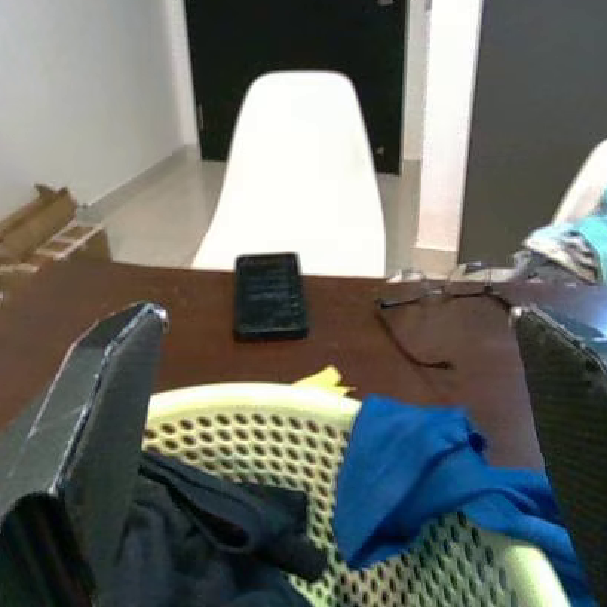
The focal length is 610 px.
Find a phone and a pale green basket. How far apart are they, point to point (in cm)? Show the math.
Phone: pixel (269, 293), depth ~ 64.9 cm
Pale green basket: pixel (263, 422), depth ~ 35.8 cm
Offset in the image plane ~ 5.6 cm
Depth offset = 64.9 - 35.8 = 29.1 cm
Straight-line distance = sqrt(offset in the image plane**2 + depth offset**2) = sqrt(5.6**2 + 29.1**2) = 29.6 cm
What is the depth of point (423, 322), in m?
0.60
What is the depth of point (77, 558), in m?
0.07
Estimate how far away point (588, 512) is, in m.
0.08
